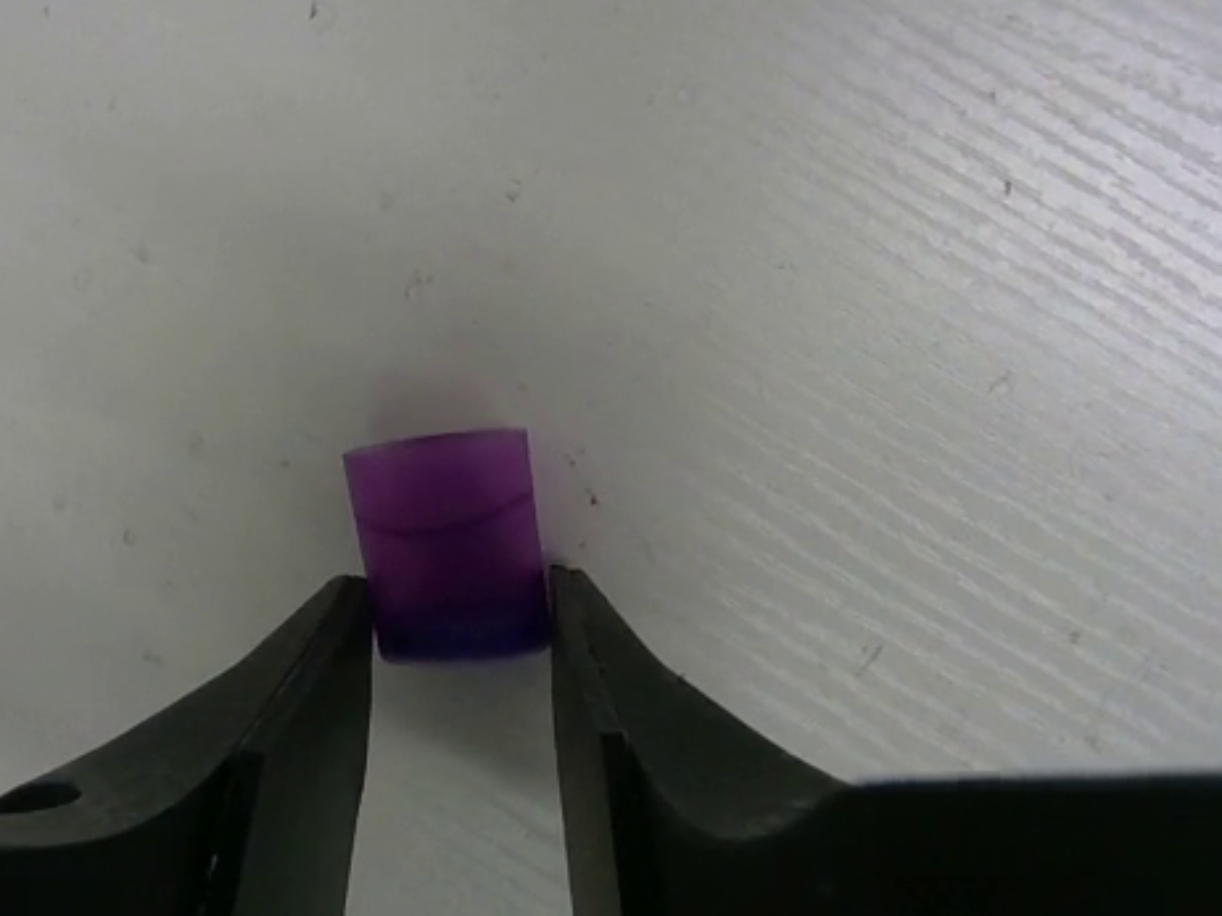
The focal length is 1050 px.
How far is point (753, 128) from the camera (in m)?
0.138
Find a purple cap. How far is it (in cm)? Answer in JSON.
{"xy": [444, 505], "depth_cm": 13.9}
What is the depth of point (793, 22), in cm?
13.5
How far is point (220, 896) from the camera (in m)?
0.067
